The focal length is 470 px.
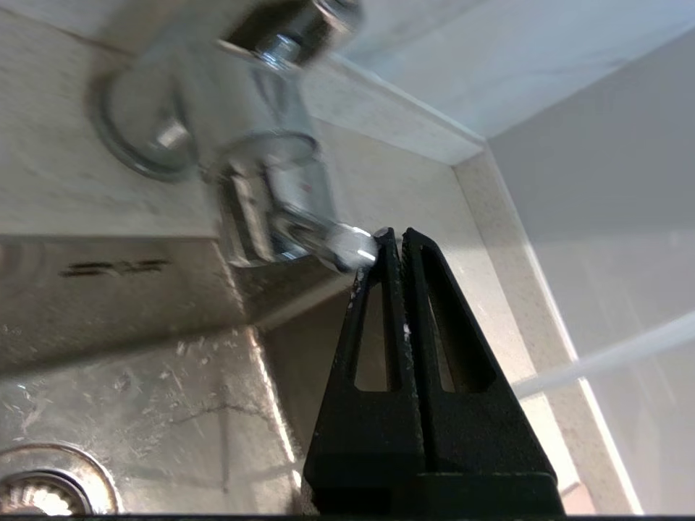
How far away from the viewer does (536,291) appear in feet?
1.662

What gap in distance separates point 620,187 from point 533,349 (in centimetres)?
18.9

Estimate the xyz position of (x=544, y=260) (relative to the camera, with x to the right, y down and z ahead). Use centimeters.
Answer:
(21.2, 0.0, 50.2)

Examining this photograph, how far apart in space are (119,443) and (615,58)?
0.553 metres

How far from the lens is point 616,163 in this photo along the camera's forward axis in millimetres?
464

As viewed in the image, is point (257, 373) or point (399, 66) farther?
point (257, 373)

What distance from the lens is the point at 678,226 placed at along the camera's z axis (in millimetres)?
438

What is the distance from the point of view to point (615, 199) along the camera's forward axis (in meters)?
0.465

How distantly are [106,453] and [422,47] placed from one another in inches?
14.68

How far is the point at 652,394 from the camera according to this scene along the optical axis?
1.497 ft

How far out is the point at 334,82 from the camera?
0.324 m

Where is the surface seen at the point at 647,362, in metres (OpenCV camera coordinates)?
(0.299, 0.102, 0.458)

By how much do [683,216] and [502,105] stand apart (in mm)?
202

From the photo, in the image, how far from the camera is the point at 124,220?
0.638ft

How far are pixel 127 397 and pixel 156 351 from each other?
0.042 m

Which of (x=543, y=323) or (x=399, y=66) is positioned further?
(x=543, y=323)

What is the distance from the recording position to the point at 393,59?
328 millimetres

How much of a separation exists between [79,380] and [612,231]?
0.493 m

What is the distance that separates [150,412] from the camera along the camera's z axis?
0.388 m

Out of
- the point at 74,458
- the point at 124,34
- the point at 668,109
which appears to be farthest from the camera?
the point at 668,109

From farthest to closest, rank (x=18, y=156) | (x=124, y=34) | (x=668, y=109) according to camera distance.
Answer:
(x=668, y=109)
(x=124, y=34)
(x=18, y=156)

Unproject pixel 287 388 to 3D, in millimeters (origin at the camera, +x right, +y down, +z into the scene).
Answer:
(-59, 129, 472)

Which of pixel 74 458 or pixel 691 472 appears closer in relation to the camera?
pixel 74 458
